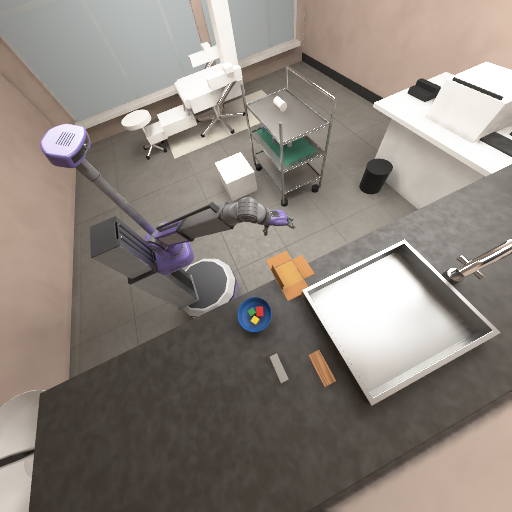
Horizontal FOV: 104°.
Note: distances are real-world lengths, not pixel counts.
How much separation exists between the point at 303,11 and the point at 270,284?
5384 millimetres

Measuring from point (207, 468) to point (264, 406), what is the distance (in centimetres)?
32.0

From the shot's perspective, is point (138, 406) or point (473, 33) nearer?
point (138, 406)

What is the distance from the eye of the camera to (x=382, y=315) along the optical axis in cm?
99.2

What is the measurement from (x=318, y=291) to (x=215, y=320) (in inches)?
23.09

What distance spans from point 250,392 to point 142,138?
453.7 centimetres

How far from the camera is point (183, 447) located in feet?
2.836

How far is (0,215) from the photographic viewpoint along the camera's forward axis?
199.7 cm

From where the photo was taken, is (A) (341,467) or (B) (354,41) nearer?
(A) (341,467)

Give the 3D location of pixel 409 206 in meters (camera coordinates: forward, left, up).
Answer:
(2.265, -1.740, 0.561)

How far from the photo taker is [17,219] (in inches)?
84.45

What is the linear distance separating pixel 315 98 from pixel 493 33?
2171mm

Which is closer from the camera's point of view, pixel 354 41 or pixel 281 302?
pixel 281 302

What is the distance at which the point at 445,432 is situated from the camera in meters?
0.811

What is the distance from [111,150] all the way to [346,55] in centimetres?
442.5

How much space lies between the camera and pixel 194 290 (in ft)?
6.111

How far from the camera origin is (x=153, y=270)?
4.134 ft

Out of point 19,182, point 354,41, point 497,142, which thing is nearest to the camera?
point 497,142

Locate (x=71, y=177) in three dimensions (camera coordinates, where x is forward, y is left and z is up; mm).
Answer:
(3361, 3104, 1321)

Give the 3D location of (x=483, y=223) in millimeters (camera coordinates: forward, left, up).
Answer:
(1136, -1293, 185)

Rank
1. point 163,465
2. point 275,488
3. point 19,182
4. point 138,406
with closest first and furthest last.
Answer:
1. point 275,488
2. point 163,465
3. point 138,406
4. point 19,182

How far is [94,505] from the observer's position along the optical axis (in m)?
0.819

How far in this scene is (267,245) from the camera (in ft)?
7.528
